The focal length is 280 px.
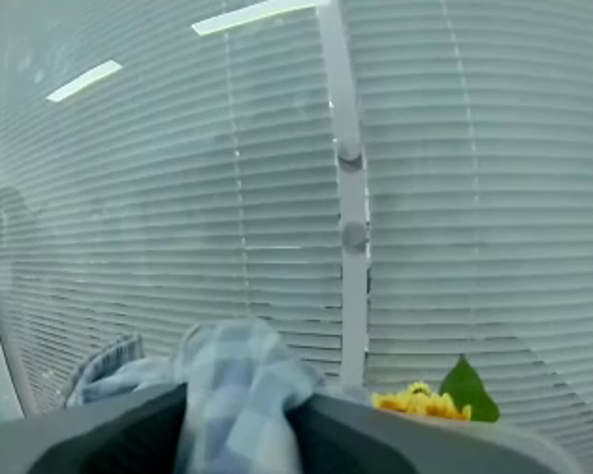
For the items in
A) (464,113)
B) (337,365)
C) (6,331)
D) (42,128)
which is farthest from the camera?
(6,331)

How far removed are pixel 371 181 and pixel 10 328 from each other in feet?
3.59

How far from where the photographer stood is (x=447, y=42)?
1.184ft

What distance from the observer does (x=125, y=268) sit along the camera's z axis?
0.49 metres

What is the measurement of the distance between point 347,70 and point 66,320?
0.79m

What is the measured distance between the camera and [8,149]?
1.714 ft

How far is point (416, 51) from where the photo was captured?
1.214ft

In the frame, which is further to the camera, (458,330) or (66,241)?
(66,241)

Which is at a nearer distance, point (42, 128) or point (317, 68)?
point (317, 68)

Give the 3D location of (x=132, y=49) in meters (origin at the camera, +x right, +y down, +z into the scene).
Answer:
(-0.304, -0.379, 0.442)

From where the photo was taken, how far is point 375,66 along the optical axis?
38.1cm

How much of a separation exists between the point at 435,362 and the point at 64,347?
82.7cm

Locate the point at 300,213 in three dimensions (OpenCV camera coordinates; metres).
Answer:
(0.006, -0.035, 0.430)

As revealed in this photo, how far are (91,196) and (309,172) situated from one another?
0.45 m

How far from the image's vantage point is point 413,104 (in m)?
0.38

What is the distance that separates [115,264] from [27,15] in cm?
82.7

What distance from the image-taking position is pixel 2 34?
0.50 metres

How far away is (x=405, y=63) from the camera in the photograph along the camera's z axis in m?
0.38

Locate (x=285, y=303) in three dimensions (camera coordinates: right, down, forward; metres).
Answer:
(-0.016, 0.107, 0.449)

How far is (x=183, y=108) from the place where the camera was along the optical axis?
441 millimetres

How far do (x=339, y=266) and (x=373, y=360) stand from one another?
15.4 cm

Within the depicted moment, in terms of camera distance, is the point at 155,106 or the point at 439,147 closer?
the point at 439,147

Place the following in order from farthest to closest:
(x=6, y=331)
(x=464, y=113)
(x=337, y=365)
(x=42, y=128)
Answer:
1. (x=6, y=331)
2. (x=42, y=128)
3. (x=337, y=365)
4. (x=464, y=113)
